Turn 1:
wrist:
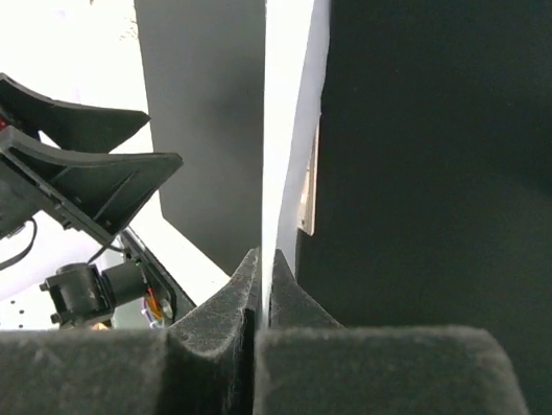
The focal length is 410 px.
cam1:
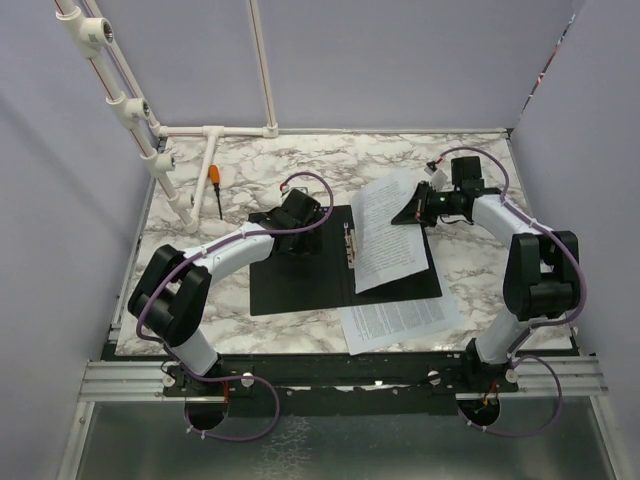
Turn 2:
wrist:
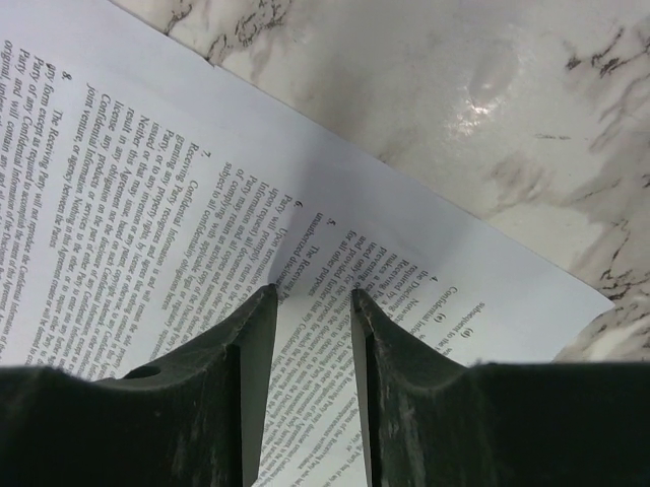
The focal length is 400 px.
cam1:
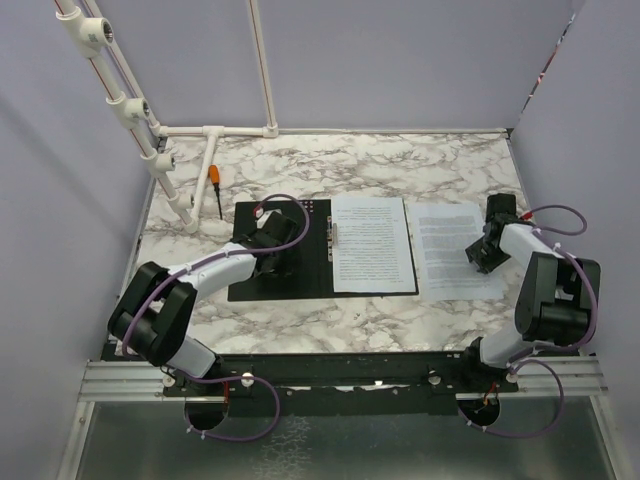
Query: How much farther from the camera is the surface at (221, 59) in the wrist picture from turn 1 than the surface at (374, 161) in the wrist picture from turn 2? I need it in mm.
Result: 204
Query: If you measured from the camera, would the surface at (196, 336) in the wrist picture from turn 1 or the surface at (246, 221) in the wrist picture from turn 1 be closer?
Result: surface at (196, 336) in the wrist picture from turn 1
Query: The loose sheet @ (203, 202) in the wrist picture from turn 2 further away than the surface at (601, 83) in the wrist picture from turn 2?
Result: yes
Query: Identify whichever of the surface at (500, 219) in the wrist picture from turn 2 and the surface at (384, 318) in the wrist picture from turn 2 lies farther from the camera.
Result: surface at (500, 219) in the wrist picture from turn 2
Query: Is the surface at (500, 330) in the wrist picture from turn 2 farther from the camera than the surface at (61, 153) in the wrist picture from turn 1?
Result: no
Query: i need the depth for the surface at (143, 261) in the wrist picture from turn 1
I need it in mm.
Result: 656
